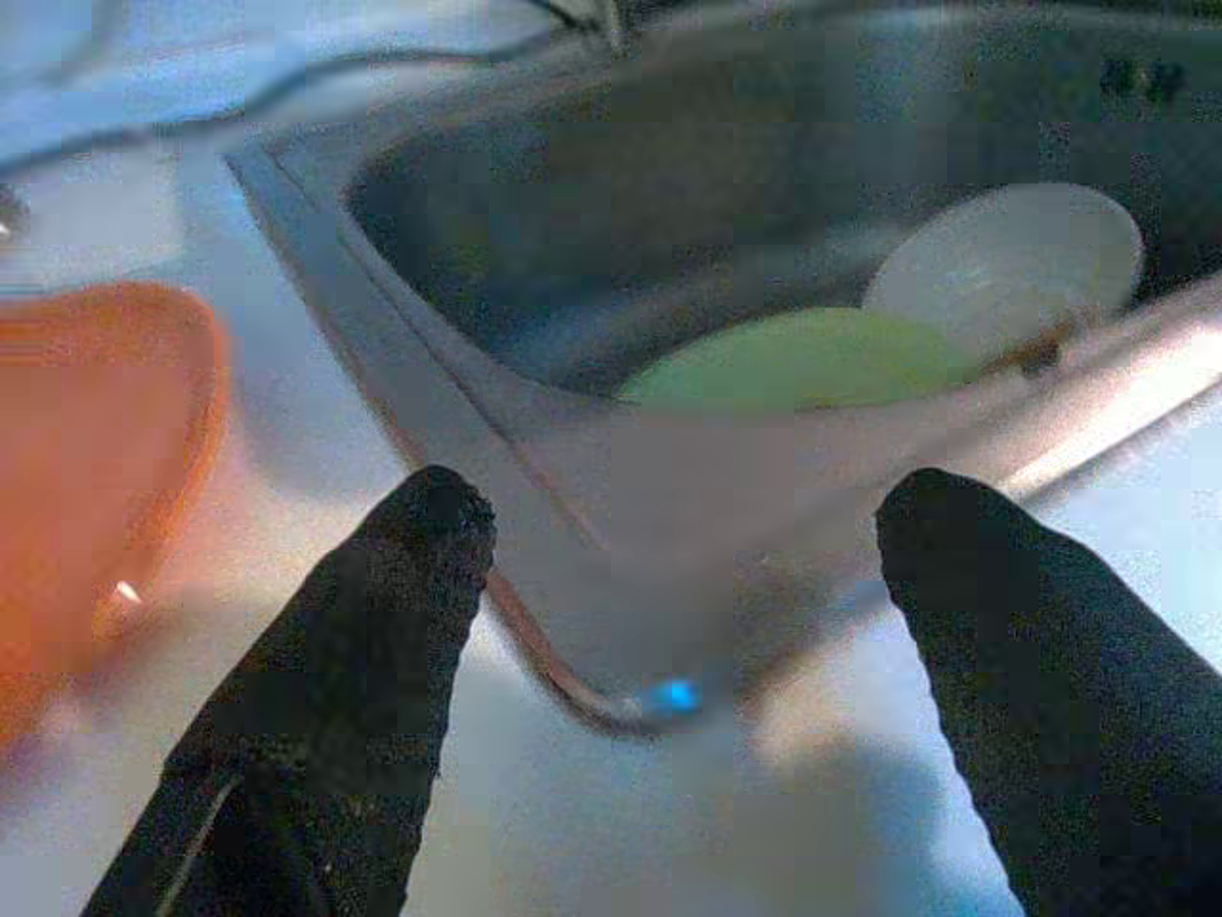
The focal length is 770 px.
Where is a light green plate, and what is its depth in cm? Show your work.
Pixel: (802, 362)
Edge pixels: (630, 379), (946, 344)
Size in the image = √((946 − 630)² + (379 − 344)²) = 318 px
Actual size ≈ 20.4 cm
Depth = focal length × actual size ÷ size in the image = 770 × 20.4 ÷ 318 = 49.4 cm
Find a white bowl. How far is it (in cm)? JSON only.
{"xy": [1012, 268], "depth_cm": 50.2}
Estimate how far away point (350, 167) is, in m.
0.384
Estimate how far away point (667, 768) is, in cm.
12.4
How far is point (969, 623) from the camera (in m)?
0.079
